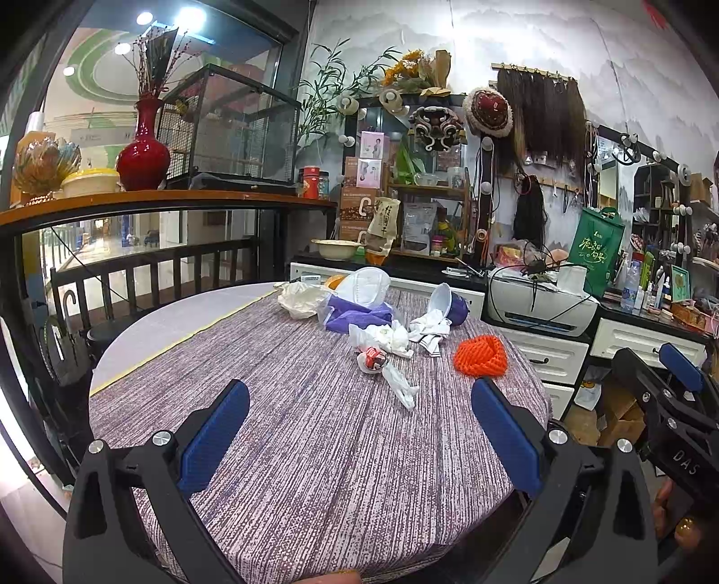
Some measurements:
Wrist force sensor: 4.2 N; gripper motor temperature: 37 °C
When you look at this photo, can you tell me which of the two, the tipped purple cup located at (450,303) or the purple striped cloth located at (315,449), is positioned farther away from the camera that took it?
Answer: the tipped purple cup
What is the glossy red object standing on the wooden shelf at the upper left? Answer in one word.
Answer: vase
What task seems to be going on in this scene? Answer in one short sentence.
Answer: A gripper seems to be about to pick up or tidy the items scattered on the table.
What's the camera depth reading for the railing located at (155,285)? In centimetres, please.
Answer: about 111.2 centimeters
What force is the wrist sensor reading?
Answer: 4.2 N
In this picture, how far from the camera is the small red wrapper located at (373,358)? In centimetres, please.
Answer: about 35.7 centimeters
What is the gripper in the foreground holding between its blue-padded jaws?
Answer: nothing
depth from camera for the spot at pixel (392,232)
In centimetres, please.
Answer: about 100.6 centimeters
